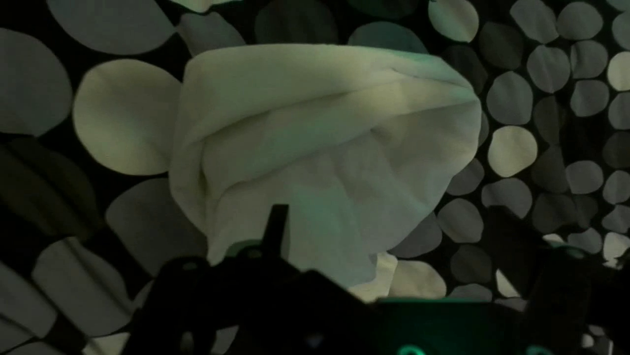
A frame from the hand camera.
- the spot at (455, 31) distance to camera: 345 millimeters
- the spot at (10, 278) distance to camera: 311 millimeters
- the spot at (2, 30) depth estimate: 287 millimeters
- true distance the spot at (498, 23) to the spot at (10, 278): 503 millimeters
